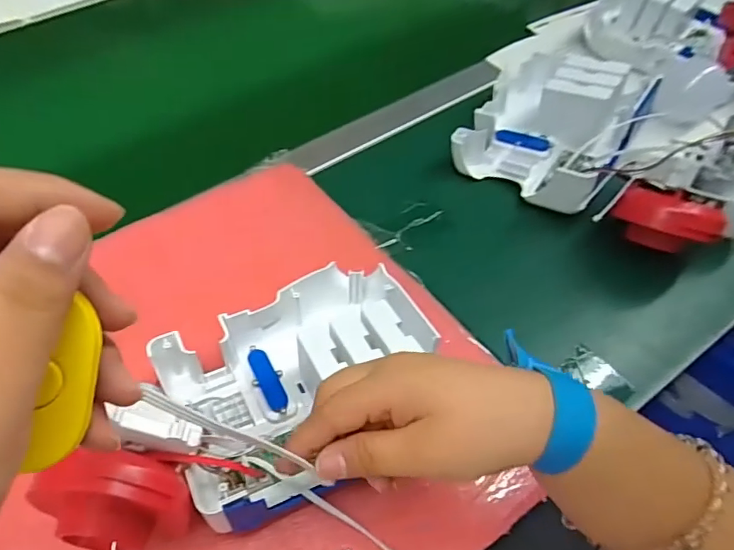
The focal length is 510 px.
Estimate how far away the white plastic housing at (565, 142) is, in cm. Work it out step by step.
Edges: (602, 59), (528, 203)
Actual size ≈ 16.0 cm
Size in pixels = √((602 - 528)² + (203 - 59)²) = 162 px
Distance = focal length · actual size / size in pixels = 510 · 16.0 / 162 = 50.4 cm
